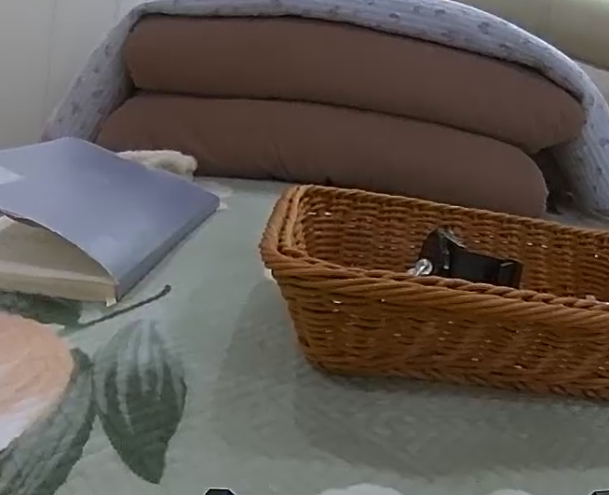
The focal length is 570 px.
Pixel x=201, y=460 has a depth from the camera of 0.216 m.
The camera's distance to pixel x=441, y=349 comes out to 0.273 m.
Comparing pixel x=581, y=272 and pixel x=201, y=129, the smaller distance from the camera belongs to pixel x=581, y=272.
The range from the camera to pixel x=79, y=188 is 0.435 m.
Relative to the camera, pixel x=512, y=169 sits at a depth of 0.734 m.
